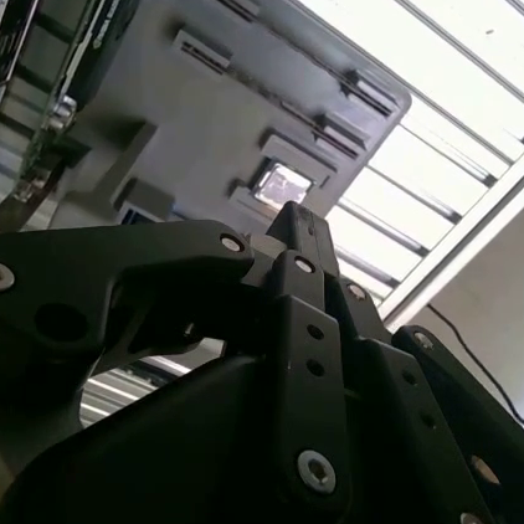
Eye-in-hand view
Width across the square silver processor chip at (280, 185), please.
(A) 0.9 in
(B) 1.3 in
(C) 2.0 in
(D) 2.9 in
B
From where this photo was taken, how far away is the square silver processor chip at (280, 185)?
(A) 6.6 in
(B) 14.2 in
B
